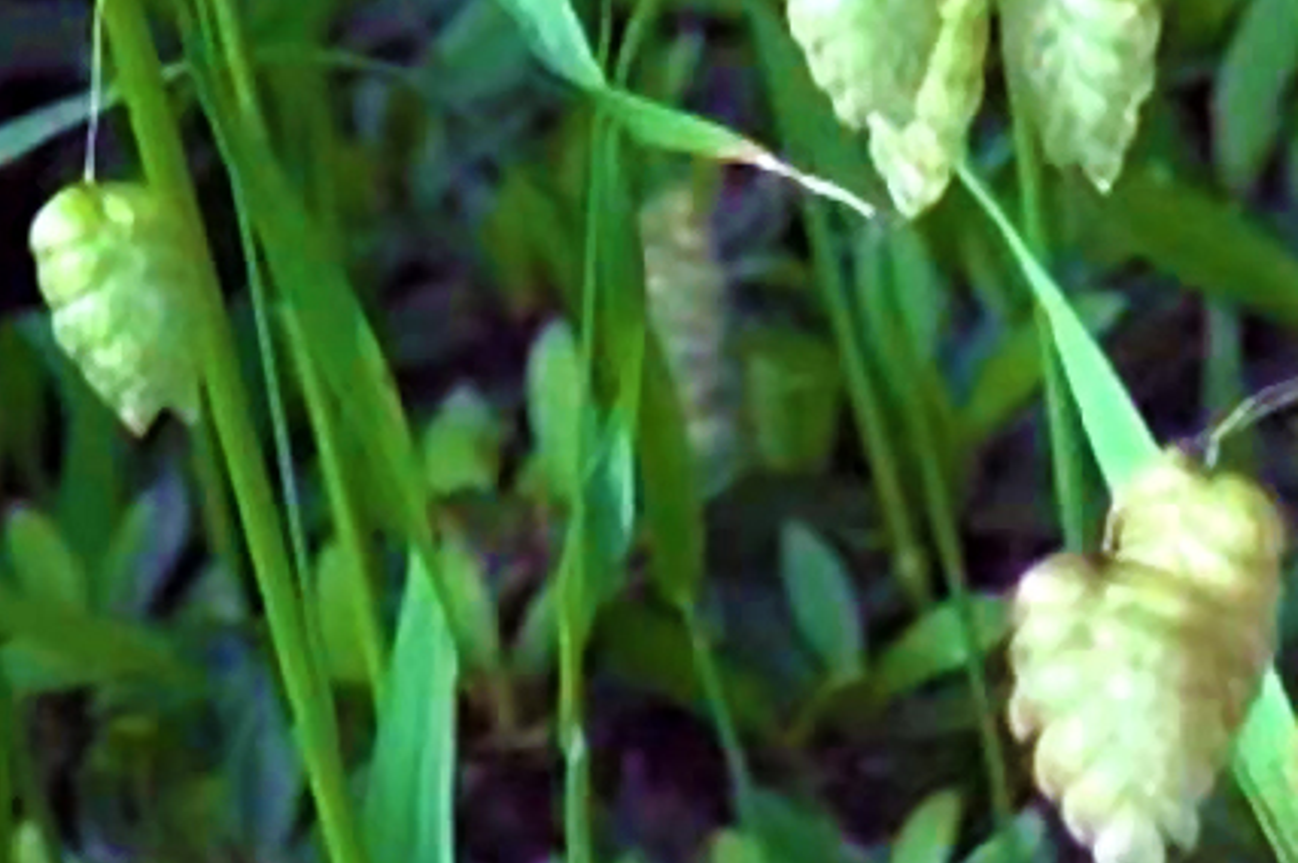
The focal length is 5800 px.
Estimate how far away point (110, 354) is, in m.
0.301
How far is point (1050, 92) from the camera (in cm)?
28.6
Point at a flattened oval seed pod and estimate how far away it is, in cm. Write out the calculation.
Pixel: (1147, 660)
Edges: (1095, 861), (1202, 469)
Span in pixels = sqrt((1202 - 1095)^2 + (861 - 469)^2) = 406 px
Actual span: about 1.9 cm
Depth = focal length * actual span / span in pixels = 5800 * 1.9 / 406 = 27.1 cm
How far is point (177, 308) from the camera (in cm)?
30.1
